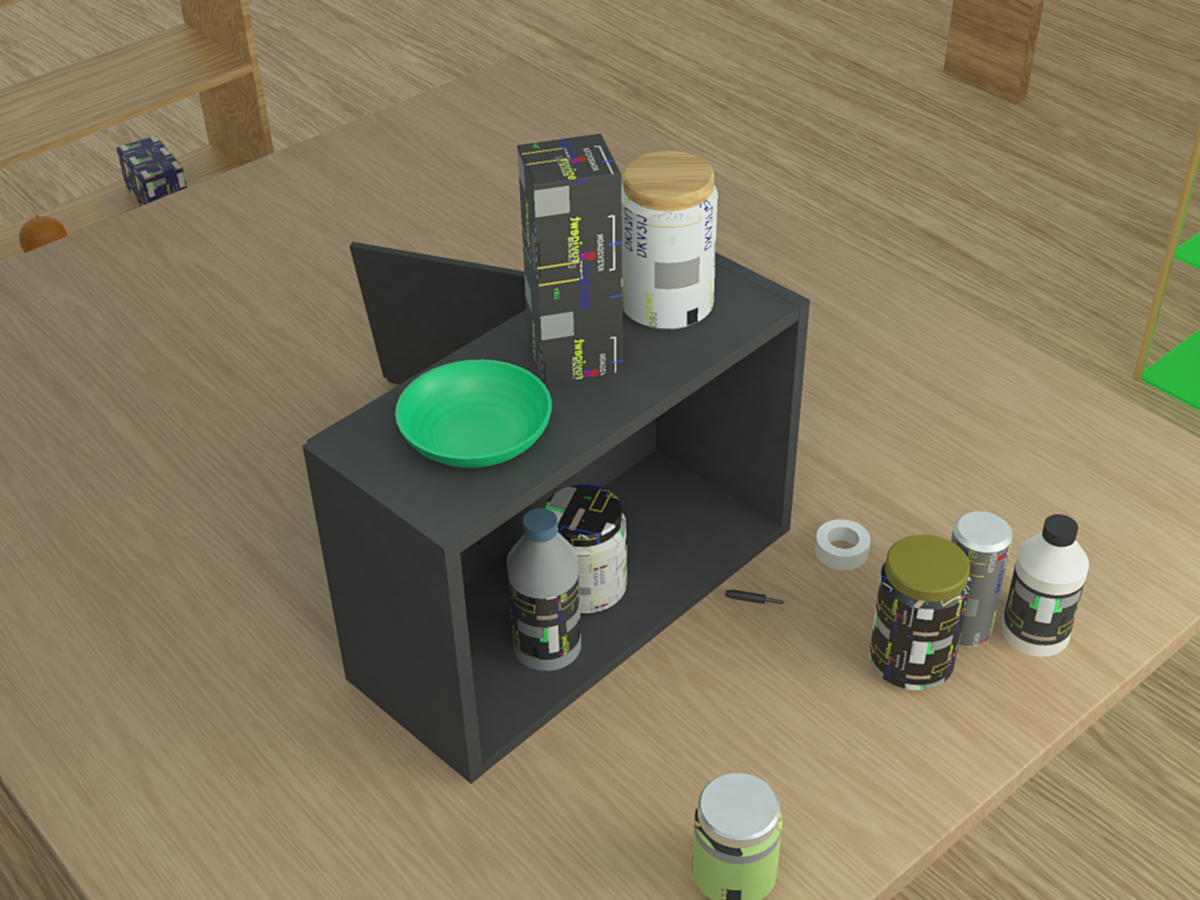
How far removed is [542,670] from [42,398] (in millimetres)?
727

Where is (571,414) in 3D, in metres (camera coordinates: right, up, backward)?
(-0.024, 0.030, -1.308)

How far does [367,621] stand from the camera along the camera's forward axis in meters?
1.366

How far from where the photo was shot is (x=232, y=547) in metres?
1.609

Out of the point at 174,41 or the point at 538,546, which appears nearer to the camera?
the point at 538,546

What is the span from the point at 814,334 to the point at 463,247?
0.473 metres

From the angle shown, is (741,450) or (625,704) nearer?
(625,704)

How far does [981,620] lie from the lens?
4.800ft

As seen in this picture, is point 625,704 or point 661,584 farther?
point 661,584

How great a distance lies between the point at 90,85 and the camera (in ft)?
7.823

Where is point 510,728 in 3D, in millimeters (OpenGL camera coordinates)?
(-80, -250, -1407)

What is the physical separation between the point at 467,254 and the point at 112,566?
2.111 feet

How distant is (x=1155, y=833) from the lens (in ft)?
7.026

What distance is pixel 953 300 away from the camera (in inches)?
121.42

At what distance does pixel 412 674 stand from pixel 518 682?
0.130 metres

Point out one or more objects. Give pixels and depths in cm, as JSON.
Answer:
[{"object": "bottle", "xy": [544, 594], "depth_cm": 139.1}, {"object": "jar", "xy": [919, 612], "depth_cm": 137.8}]

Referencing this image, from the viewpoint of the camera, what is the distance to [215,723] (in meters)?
1.436

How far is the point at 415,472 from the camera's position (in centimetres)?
125.7
